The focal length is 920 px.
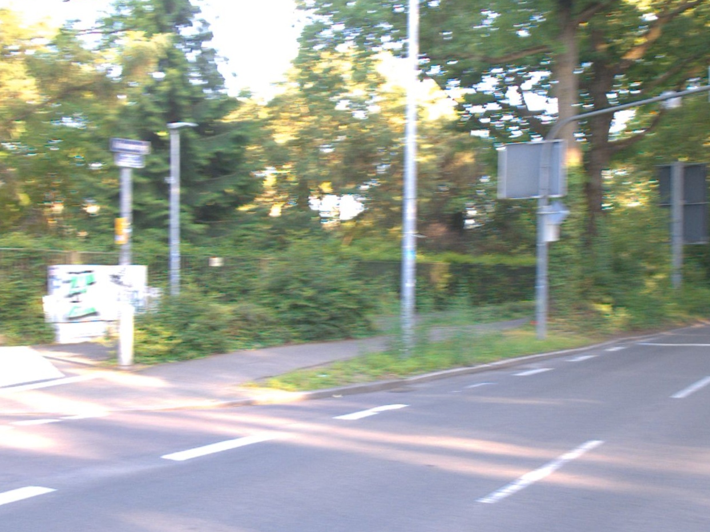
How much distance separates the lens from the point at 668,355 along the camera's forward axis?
19457 mm

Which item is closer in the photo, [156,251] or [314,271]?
[314,271]

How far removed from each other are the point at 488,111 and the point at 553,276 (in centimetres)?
798

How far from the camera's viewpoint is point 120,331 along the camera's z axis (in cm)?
1580

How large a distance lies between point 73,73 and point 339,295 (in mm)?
7723

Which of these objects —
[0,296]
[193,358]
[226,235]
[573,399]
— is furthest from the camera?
[226,235]

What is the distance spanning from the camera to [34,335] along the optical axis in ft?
59.0

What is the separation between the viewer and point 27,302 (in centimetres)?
1789

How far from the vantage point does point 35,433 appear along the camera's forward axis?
964cm

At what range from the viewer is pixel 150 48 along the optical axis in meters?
20.9

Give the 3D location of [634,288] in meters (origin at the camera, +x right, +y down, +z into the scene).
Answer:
(8.66, 0.66, 28.50)

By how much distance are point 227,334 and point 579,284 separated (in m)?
12.5

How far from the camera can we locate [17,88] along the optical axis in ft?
76.6

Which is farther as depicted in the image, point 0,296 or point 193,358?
point 0,296

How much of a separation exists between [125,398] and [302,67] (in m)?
11.2

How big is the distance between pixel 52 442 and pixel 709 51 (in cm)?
2232

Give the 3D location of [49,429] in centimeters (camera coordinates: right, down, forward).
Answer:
(-325, 166, 986)

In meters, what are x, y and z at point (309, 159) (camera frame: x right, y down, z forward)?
(-2.07, -4.57, 41.67)

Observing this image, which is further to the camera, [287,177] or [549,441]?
[287,177]

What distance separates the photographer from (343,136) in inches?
1684

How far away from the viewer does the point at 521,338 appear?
21634mm

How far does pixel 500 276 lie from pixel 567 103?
15.8 m

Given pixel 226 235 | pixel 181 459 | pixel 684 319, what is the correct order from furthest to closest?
1. pixel 684 319
2. pixel 226 235
3. pixel 181 459
